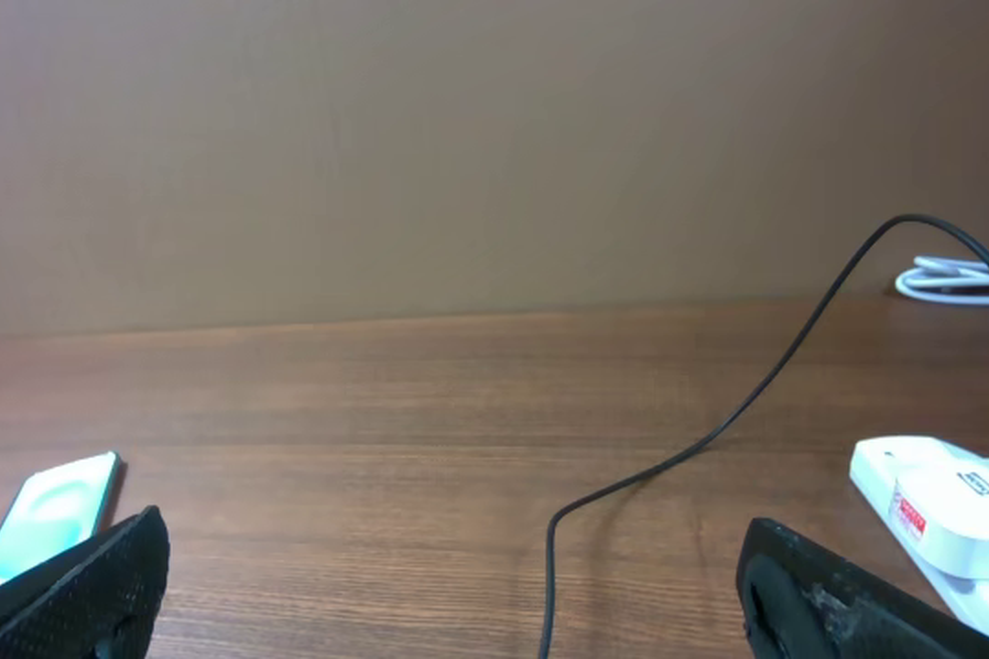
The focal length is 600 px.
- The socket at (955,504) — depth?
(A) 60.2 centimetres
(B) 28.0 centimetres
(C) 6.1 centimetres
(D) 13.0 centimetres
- B
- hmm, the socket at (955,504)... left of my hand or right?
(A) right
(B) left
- A
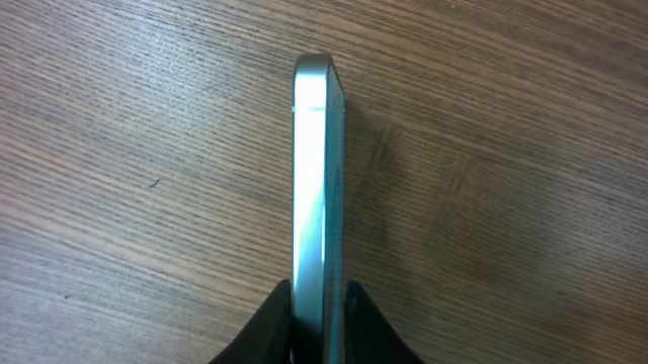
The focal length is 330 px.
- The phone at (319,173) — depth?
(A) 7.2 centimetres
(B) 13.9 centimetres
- A
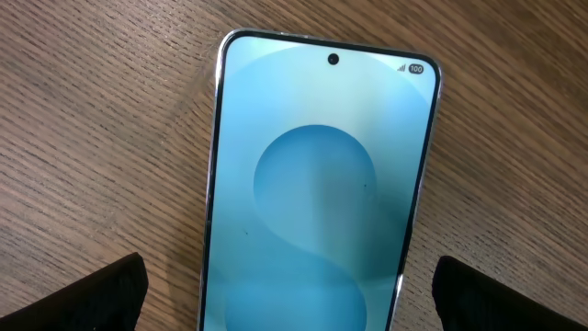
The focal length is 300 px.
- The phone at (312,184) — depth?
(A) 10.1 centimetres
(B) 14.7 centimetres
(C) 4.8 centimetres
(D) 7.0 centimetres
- A
